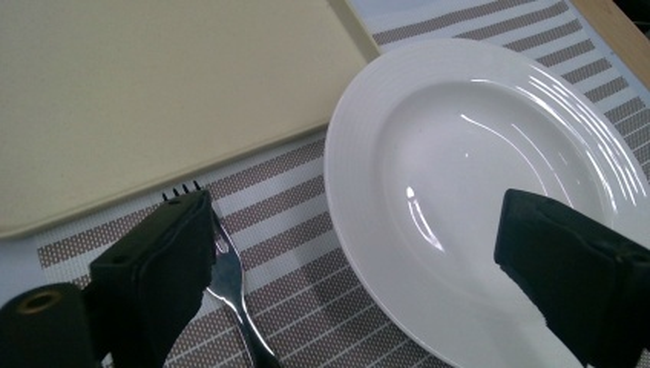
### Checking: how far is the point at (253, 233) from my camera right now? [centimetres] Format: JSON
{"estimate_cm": 19.2}

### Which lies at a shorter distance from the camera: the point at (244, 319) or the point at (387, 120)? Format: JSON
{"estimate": "point at (244, 319)"}

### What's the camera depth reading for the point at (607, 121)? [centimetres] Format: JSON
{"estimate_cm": 22.8}

